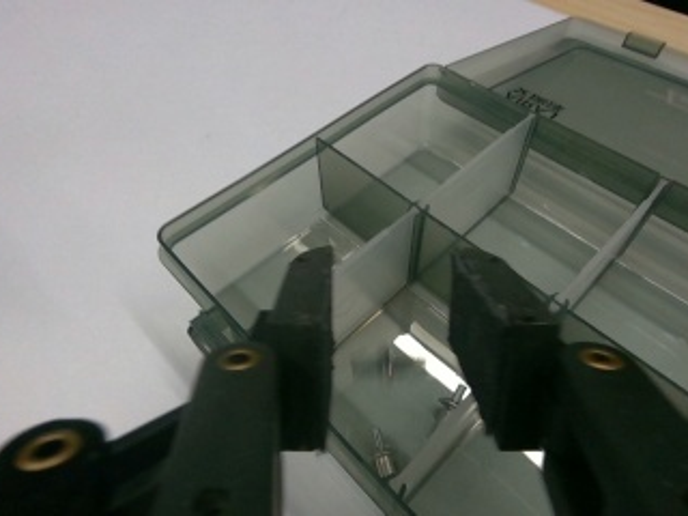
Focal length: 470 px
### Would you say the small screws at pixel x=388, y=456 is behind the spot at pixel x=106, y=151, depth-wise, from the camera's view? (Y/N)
N

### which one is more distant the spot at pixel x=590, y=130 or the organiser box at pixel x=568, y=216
the spot at pixel x=590, y=130

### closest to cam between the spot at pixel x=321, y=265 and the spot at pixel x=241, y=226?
the spot at pixel x=321, y=265

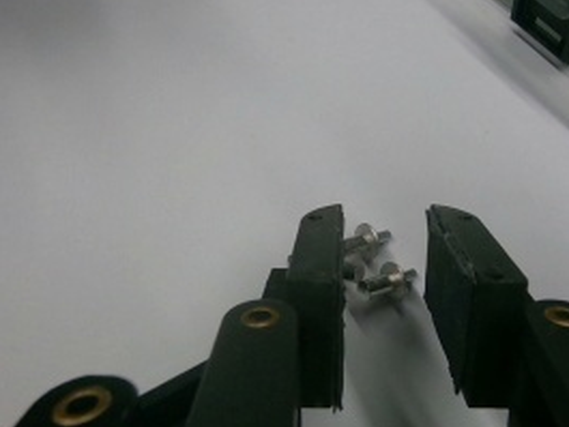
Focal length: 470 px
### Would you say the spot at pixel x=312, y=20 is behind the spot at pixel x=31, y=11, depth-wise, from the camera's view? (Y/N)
N

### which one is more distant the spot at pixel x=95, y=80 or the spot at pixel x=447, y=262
the spot at pixel x=95, y=80

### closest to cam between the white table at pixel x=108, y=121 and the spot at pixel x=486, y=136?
the spot at pixel x=486, y=136

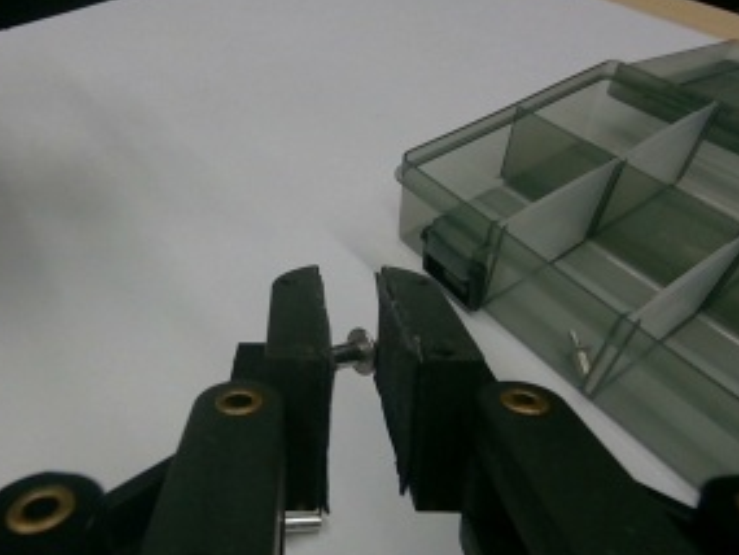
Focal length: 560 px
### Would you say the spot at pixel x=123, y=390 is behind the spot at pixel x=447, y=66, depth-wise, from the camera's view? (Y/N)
N

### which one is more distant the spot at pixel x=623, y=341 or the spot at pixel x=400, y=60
the spot at pixel x=400, y=60

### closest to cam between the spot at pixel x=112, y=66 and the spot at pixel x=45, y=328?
the spot at pixel x=45, y=328

